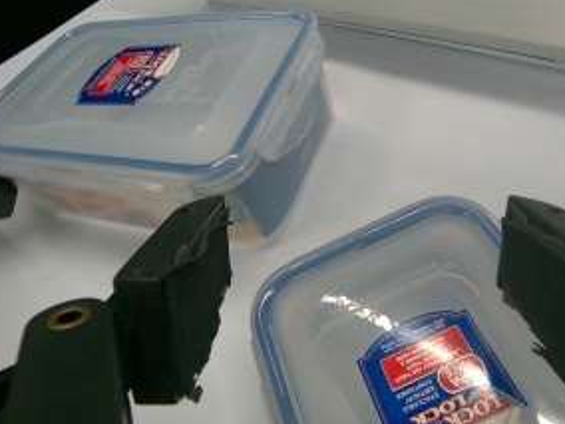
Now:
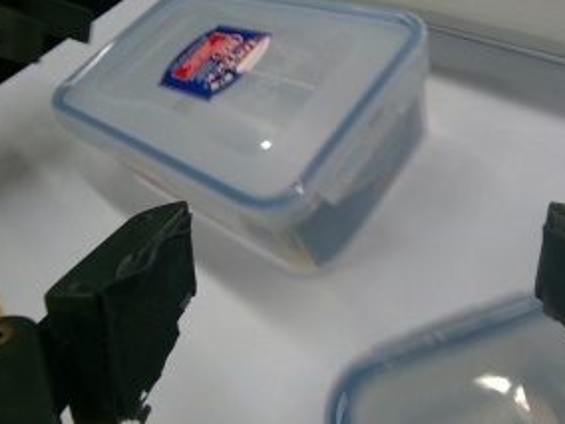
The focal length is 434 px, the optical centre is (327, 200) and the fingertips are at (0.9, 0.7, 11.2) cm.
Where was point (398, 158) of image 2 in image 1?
[316, 131]
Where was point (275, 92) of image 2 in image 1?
[196, 85]
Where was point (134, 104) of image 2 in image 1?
[52, 125]
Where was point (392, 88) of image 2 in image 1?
[300, 63]
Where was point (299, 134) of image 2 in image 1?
[227, 111]
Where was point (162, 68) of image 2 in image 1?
[76, 91]
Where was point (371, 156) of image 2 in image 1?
[294, 121]
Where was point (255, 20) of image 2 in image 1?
[162, 38]
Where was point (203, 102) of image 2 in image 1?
[128, 106]
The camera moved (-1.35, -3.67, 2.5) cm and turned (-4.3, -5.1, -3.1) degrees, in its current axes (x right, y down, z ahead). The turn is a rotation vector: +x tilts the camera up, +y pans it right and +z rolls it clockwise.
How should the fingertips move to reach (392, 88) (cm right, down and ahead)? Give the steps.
In image 1: (300, 63)
Lens distortion: small
Without the rotation = (300, 63) rotated by (4.3, 5.1, 3.1) degrees = (347, 26)
Shift in y = 26 - 88 = -62 px
Pixels from centre = 26 - 200 = -174 px
Depth = (focal length * move down - pixels from centre * move ahead) / shift = (434 * (-3.67) - (-174) * 2.5) / (-62) = (-1592.78 - (-435)) / (-62) = -1157.78 / (-62) = 18.7 cm
Right of the camera = (x - centre x) * depth / focal length = (392 - 327) * 18.7 / 434 = 2.8 cm
Down from the camera = (y - centre y) * depth / focal length = (88 - 200) * 18.7 / 434 = -4.8 cm
Offset = (right, down, depth) - fingertips = (2.8, -4.8, 18.7) - (0.9, 0.7, 11.2) = (1.9, -5.5, 7.5) cm
Would closing now pinch that exact spot? no
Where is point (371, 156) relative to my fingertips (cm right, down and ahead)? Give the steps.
In image 1: (294, 121)
Lens distortion: small
Without the rotation = (294, 121) rotated by (4.3, 5.1, 3.1) degrees = (338, 86)
Shift in y = 86 - 156 = -70 px
Pixels from centre = 86 - 200 = -114 px
Depth = (focal length * move down - pixels from centre * move ahead) / shift = (434 * (-3.67) - (-114) * 2.5) / (-70) = (-1592.78 - (-285)) / (-70) = -1307.78 / (-70) = 18.7 cm
Right of the camera = (x - centre x) * depth / focal length = (371 - 327) * 18.7 / 434 = 1.9 cm
Down from the camera = (y - centre y) * depth / focal length = (156 - 200) * 18.7 / 434 = -1.9 cm
Offset = (right, down, depth) - fingertips = (1.9, -1.9, 18.7) - (0.9, 0.7, 11.2) = (1.0, -2.6, 7.5) cm
Would closing now pinch that exact spot? no
